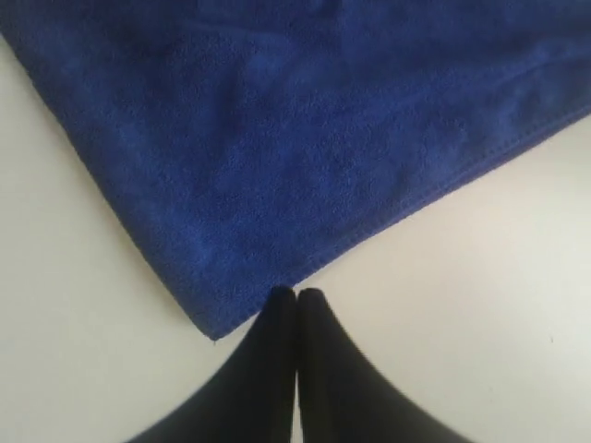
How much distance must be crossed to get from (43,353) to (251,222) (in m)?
0.122

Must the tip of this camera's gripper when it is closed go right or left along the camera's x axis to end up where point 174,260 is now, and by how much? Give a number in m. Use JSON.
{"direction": "left", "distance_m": 0.057}

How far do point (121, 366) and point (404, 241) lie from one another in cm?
16.5

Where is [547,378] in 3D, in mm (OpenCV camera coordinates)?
(157, 109, 286)

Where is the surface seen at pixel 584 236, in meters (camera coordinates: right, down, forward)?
(0.175, 0.020, 0.278)

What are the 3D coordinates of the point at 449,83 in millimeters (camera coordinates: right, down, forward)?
(81, -62, 239)

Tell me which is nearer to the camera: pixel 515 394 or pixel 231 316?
pixel 231 316

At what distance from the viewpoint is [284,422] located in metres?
0.066

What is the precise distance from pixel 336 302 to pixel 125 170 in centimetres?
13.2

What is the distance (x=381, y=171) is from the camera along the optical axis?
0.799 feet

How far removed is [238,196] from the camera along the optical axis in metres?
0.231

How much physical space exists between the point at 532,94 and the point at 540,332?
14.3 centimetres

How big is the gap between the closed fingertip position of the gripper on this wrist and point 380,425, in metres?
0.059

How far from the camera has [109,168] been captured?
8.51 inches

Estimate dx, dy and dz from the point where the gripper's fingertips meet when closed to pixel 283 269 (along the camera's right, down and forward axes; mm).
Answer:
(-5, 2, 113)

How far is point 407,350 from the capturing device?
266mm

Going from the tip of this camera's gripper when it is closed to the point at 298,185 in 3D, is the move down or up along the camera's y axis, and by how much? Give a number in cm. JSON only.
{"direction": "up", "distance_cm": 4.1}

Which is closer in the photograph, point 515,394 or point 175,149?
point 175,149

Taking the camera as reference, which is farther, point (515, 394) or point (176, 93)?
point (515, 394)

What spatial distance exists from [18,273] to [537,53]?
296 millimetres

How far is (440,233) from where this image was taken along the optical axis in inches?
10.28

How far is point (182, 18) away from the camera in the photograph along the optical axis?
0.217 meters

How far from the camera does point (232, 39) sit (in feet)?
0.728

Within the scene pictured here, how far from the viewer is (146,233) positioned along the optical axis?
0.724ft

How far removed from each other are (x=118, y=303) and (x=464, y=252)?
0.631ft
